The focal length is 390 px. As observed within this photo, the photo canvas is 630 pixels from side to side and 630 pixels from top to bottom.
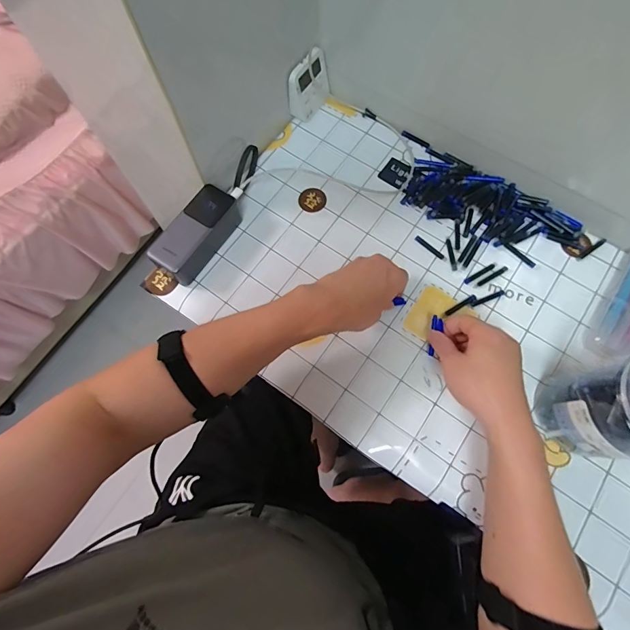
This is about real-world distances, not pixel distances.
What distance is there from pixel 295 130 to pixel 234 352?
1.362 feet

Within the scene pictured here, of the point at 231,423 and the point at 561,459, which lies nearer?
the point at 561,459

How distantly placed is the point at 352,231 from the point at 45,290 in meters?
0.80

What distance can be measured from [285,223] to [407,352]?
24.6 centimetres

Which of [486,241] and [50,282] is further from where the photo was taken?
[50,282]

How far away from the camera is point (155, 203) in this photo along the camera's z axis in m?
0.85

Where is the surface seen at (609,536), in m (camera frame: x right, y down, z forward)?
(0.319, 0.239, 0.444)

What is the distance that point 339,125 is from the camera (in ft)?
2.02

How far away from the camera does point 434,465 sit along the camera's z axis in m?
0.47

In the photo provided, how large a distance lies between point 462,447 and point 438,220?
30.1 cm

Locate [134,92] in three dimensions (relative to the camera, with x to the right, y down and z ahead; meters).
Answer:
(-0.385, -0.476, 0.818)

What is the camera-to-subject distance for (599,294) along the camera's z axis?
1.729ft

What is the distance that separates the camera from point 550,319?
518 mm

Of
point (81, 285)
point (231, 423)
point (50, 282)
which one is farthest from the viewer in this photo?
point (81, 285)

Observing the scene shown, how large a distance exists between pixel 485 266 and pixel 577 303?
125 mm

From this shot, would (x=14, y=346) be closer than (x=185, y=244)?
No

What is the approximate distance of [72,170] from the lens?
0.88 metres

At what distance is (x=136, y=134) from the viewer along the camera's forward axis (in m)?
0.86

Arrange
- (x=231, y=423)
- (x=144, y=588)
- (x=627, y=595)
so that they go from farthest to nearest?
(x=231, y=423)
(x=627, y=595)
(x=144, y=588)

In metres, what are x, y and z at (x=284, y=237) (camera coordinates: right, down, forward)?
(-0.043, -0.111, 0.553)

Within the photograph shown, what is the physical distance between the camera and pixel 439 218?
0.56 meters

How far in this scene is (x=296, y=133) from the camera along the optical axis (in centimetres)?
61.0

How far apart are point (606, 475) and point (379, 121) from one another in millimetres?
557
